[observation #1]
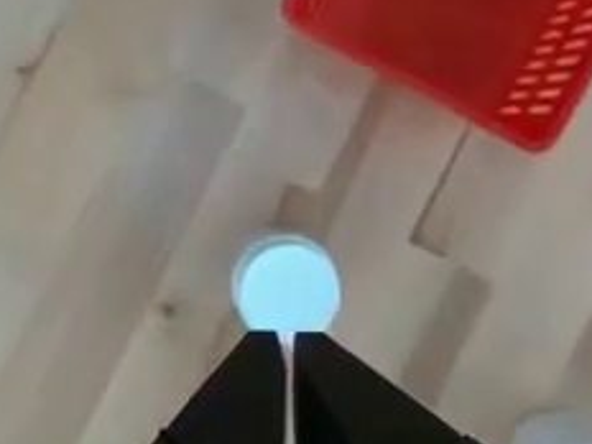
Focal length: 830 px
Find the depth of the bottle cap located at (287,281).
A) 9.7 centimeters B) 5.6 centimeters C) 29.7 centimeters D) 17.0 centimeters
C

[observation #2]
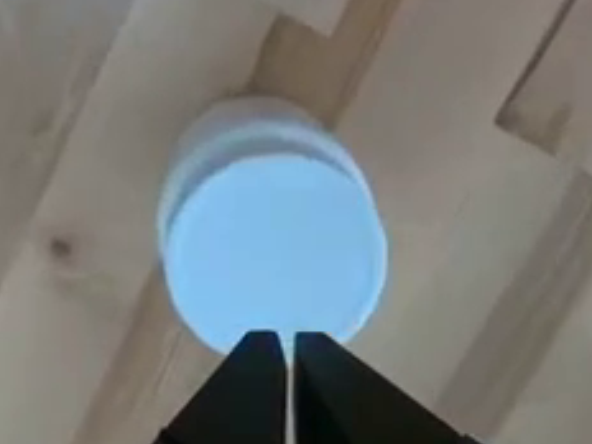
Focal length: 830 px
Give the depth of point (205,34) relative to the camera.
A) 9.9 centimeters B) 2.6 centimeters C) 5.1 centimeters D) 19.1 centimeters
D

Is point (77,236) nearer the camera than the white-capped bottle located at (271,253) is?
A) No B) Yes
A

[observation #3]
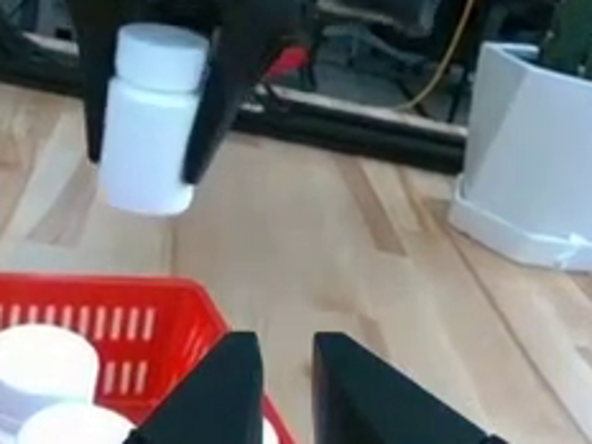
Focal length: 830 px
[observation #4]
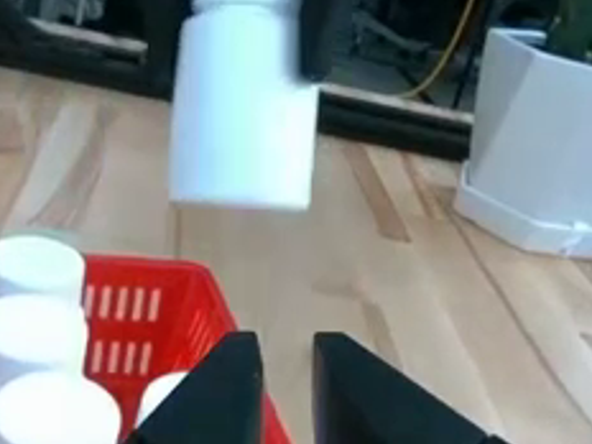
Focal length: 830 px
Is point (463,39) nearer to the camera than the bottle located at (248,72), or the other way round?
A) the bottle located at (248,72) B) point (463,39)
A

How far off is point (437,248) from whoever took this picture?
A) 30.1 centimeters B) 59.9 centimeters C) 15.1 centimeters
B

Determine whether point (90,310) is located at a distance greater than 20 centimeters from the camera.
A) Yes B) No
A

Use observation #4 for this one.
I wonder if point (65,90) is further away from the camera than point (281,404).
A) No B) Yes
B

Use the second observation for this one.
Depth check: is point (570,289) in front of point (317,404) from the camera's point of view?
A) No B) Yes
A

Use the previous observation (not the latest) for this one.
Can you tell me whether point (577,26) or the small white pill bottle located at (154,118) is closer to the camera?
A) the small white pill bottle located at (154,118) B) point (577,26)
A

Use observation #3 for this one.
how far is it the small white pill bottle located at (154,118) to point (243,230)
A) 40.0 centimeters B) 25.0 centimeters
B

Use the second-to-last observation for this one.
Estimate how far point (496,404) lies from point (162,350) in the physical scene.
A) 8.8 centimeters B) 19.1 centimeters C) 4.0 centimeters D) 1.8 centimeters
B

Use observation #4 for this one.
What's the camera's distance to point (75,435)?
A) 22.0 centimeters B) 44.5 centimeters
A

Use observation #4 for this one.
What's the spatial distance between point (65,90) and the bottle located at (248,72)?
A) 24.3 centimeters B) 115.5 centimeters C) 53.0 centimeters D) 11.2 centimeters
C

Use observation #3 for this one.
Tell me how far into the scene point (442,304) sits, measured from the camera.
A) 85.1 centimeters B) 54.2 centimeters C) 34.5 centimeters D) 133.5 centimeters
B

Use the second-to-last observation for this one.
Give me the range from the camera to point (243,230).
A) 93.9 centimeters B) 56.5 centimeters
B

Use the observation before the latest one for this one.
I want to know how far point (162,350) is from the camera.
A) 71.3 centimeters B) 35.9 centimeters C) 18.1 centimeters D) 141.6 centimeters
B

